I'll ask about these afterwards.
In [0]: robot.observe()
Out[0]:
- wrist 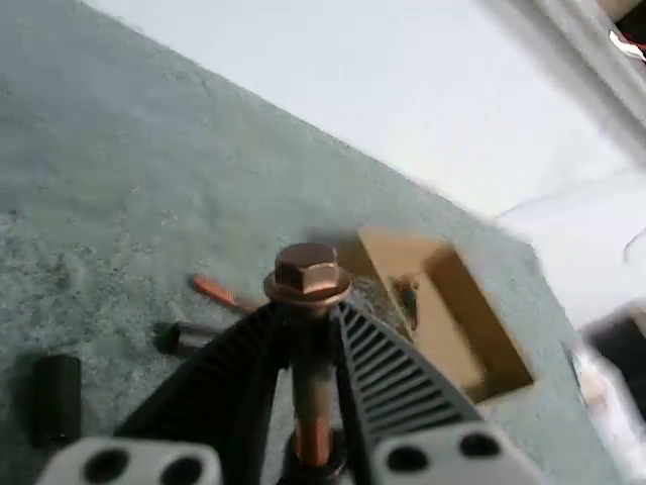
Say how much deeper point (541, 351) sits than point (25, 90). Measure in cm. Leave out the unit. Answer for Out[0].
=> 22.7
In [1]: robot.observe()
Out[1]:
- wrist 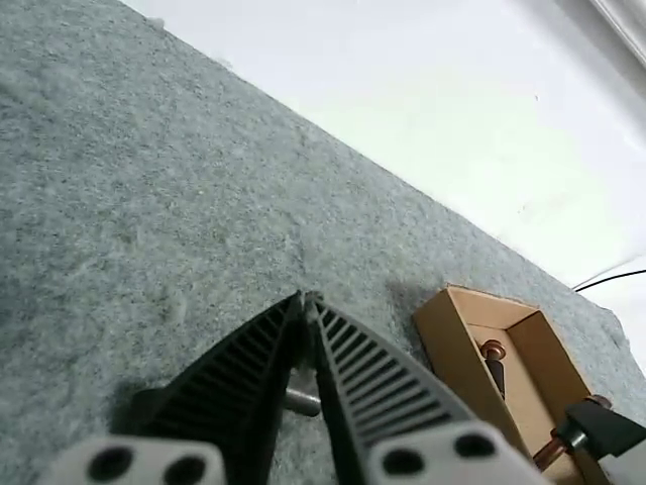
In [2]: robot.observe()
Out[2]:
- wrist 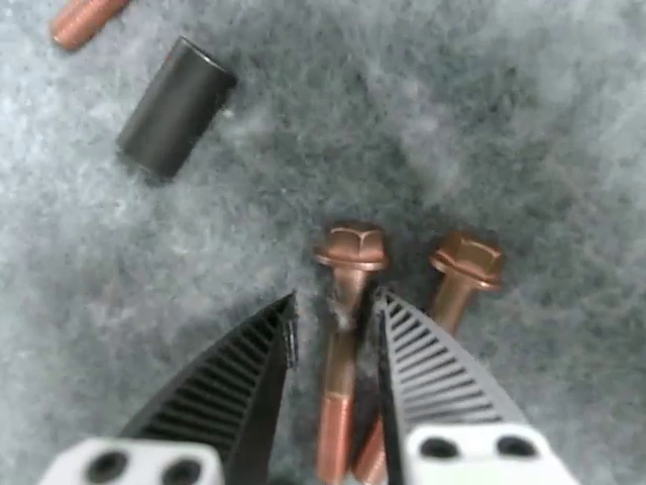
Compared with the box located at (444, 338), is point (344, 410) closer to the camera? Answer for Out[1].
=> Yep
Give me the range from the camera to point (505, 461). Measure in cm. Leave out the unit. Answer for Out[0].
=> 7.1
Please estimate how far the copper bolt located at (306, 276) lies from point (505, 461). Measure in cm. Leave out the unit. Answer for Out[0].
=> 5.3
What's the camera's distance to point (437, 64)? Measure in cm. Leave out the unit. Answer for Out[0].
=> 49.9
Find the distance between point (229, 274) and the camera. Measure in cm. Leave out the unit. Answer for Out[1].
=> 26.9
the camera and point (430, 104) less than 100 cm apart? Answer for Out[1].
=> Yep
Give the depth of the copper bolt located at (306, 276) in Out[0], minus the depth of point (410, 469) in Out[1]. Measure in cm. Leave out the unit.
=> 2.8
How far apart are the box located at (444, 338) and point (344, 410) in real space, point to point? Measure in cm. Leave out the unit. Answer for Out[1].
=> 25.8
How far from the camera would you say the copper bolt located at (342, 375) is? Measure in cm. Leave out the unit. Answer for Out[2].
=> 12.2
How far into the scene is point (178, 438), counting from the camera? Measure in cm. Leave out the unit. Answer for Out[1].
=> 8.2
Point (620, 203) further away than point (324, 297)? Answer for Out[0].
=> Yep
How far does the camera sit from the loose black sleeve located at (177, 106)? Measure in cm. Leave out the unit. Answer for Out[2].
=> 11.8
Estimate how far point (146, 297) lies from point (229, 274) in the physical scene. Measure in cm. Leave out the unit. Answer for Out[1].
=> 5.5
